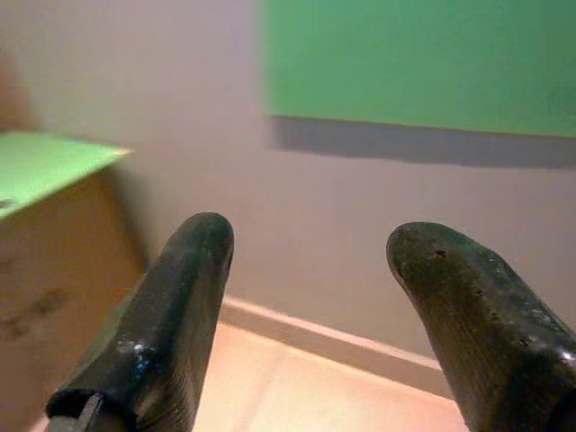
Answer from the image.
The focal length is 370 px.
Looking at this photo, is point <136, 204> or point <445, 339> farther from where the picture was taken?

Point <136, 204>.

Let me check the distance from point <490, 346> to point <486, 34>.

45.5 centimeters.

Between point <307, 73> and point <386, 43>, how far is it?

11.2 centimeters.

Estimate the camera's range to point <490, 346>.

6.2 centimeters.

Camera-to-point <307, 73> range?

50.9 centimeters.

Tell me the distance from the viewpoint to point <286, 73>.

52.0 centimeters.

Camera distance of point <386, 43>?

45.2 centimeters.

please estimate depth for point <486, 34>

41.0 centimeters.

